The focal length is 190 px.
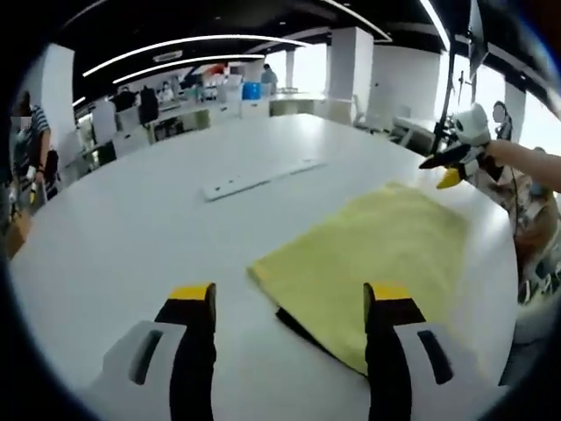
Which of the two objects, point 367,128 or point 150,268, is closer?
point 150,268

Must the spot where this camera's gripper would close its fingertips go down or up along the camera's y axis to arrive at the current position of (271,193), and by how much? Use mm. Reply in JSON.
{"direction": "up", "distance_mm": 76}

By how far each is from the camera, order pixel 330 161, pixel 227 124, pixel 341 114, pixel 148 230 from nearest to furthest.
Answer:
1. pixel 148 230
2. pixel 330 161
3. pixel 227 124
4. pixel 341 114

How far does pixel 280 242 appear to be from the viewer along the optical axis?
24.5 centimetres

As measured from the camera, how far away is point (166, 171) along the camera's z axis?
16.55 inches

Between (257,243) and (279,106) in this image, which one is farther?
(279,106)

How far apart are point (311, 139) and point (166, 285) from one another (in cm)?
58.8

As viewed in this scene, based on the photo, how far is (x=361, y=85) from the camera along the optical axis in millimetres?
3168

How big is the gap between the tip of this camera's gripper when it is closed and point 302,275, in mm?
83

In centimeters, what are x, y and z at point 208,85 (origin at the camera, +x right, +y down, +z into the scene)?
(-234.8, -356.4, 421.7)

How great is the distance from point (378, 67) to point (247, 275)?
5.041 metres

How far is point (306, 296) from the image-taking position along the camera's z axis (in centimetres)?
17.9

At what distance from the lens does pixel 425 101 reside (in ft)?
8.908

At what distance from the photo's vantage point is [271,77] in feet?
10.541

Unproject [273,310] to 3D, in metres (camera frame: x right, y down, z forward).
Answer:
(-0.015, 0.105, 0.170)

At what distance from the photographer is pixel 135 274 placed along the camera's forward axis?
0.179 metres

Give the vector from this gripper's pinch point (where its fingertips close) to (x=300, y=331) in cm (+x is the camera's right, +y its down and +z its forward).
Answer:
(1.4, 6.9, 2.7)

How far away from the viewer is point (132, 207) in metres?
0.296

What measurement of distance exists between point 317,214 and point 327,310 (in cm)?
15.7

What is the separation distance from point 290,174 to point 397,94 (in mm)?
4483

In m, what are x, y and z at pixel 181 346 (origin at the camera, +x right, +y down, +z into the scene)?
(-0.040, 0.052, 0.046)

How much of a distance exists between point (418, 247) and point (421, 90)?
4486 mm

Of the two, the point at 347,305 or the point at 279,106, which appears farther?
the point at 279,106

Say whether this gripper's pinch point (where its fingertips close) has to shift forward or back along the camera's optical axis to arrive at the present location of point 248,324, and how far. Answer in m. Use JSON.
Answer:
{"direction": "forward", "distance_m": 0.031}

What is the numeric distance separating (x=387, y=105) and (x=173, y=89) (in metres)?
5.776

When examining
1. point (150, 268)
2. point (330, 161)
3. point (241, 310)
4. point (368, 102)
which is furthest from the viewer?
point (368, 102)

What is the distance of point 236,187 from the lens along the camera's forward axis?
0.349 m
